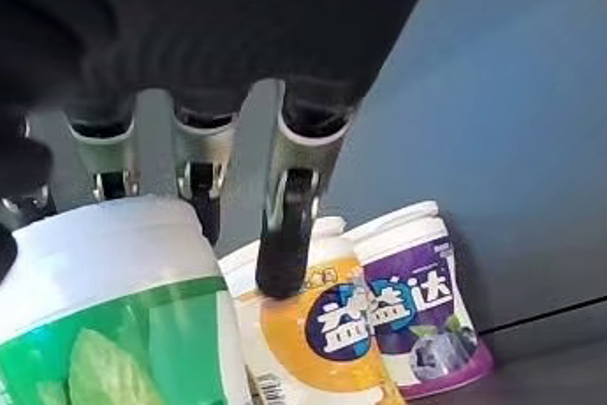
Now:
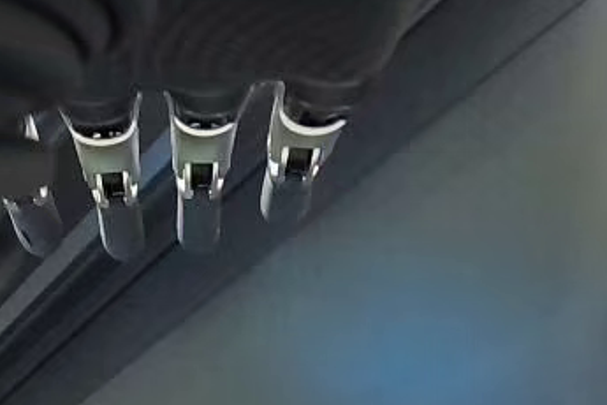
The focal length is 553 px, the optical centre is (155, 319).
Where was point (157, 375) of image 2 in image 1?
hidden
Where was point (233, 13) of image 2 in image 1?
on the gripper
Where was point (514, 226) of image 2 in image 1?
out of view
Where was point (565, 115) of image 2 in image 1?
out of view
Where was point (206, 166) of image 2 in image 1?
on the gripper
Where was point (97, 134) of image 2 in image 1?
on the gripper
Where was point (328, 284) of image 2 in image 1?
out of view
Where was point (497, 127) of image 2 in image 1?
out of view
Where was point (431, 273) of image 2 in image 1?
out of view
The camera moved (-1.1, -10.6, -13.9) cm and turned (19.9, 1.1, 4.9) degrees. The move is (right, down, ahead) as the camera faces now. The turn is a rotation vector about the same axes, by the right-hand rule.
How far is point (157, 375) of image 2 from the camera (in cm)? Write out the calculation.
In image 1: hidden, so can't triangulate
Depth ≈ 56.5 cm
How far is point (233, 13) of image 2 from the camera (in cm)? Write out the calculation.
In image 1: it moves with the camera, so can't triangulate
Depth ≈ 6.5 cm
